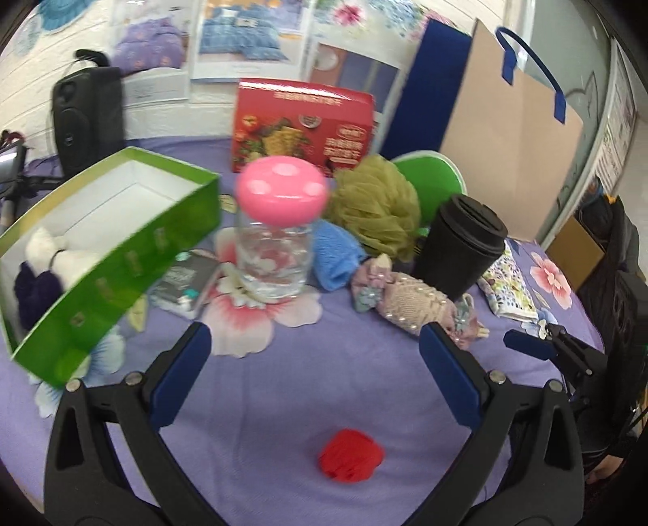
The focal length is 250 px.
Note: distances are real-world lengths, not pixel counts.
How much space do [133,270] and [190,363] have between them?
15.9cm

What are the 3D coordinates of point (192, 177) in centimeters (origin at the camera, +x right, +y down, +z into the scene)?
(-15.5, -10.0, 27.6)

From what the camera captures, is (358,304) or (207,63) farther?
(207,63)

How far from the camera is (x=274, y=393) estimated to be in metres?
0.179

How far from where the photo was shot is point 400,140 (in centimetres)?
44.0

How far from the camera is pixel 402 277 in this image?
239 mm

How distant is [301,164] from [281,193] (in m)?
0.036

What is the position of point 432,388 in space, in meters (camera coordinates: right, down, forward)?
(0.114, 0.128, 0.198)

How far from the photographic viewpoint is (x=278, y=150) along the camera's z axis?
1.292 feet

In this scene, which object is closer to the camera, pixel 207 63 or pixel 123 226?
pixel 123 226

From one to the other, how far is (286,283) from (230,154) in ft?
1.191

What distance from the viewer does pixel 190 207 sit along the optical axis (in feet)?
0.770

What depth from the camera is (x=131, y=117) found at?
36.9 cm

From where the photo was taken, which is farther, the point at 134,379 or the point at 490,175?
the point at 490,175

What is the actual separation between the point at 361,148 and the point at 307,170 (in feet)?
0.944

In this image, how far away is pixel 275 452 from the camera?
14.3 centimetres

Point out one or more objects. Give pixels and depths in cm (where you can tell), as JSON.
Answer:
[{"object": "small dark packet", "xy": [184, 279], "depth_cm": 21.2}, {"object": "white rolled towel", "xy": [61, 255]}, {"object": "black speaker", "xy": [87, 121]}, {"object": "olive mesh sponge", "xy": [374, 206]}, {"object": "dark purple soft ball", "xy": [35, 289]}, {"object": "paper bag", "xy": [510, 153], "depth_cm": 33.6}]

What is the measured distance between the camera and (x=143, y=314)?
19.5cm
